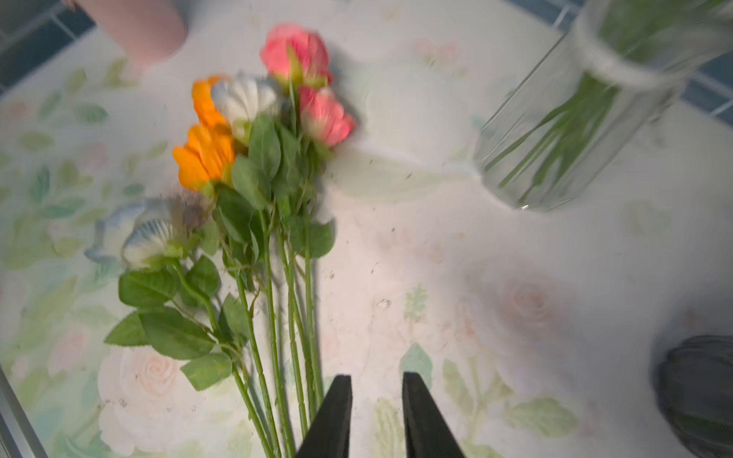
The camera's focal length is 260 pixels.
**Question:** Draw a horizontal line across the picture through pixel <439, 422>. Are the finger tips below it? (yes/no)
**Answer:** No.

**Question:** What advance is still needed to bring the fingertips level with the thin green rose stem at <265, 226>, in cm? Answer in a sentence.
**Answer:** In the pointing direction, the distance still to close between the jaws and the thin green rose stem at <265, 226> is 18 cm.

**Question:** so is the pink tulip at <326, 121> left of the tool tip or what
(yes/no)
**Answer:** yes

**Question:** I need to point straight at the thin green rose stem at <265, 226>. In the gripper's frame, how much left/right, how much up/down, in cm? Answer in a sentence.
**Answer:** In the gripper's frame, pointing the fingers straight at the thin green rose stem at <265, 226> calls for a shift of 11 cm to the left and 2 cm down.

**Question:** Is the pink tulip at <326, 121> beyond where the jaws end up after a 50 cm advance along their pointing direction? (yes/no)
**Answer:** no

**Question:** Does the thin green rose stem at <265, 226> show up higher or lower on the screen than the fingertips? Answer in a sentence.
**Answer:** The thin green rose stem at <265, 226> is higher in the image.

